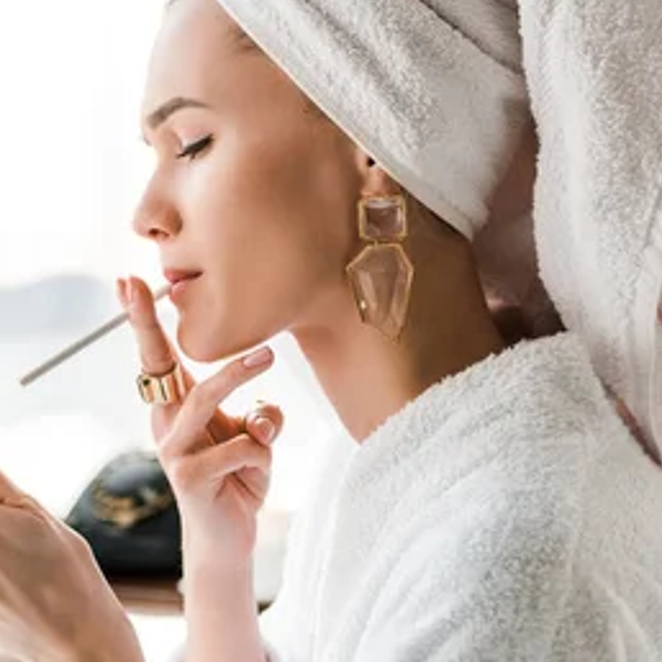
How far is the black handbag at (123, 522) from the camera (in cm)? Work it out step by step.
Edges: (124, 452), (124, 578)
Real size: about 12.9 cm
Apparent size = 578 - 452 = 126 px
Focal length: about 2010 px
Distance = focal length * real size / apparent size = 2010 * 12.9 / 126 = 205.8 cm
